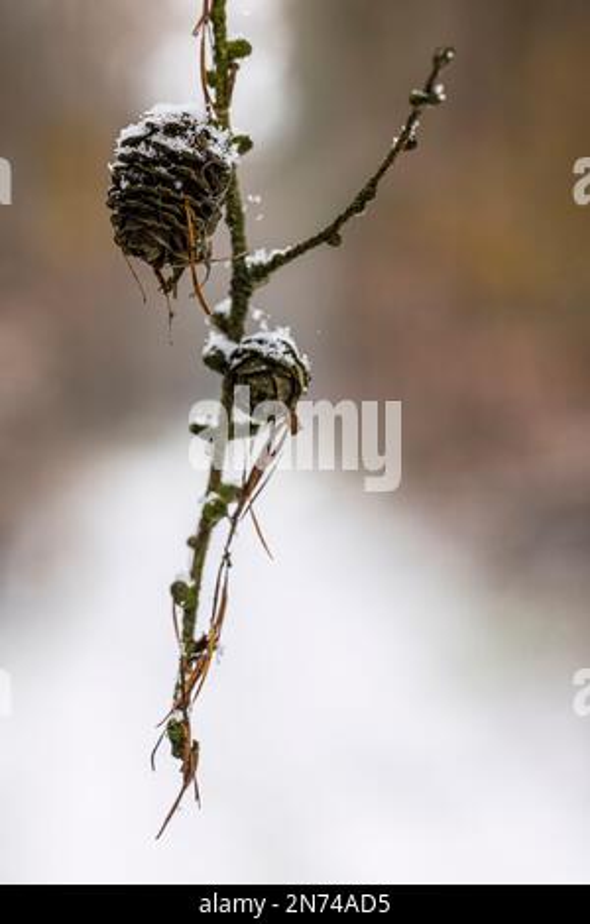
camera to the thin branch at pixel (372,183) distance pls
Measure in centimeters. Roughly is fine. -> 22 cm
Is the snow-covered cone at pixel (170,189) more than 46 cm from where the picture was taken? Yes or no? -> no
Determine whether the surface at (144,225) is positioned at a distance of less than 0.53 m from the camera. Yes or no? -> yes
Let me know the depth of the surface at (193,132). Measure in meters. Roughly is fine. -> 0.22 m
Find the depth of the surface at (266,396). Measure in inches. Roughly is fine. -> 9 in
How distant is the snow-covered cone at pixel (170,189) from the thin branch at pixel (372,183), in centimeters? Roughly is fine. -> 3 cm
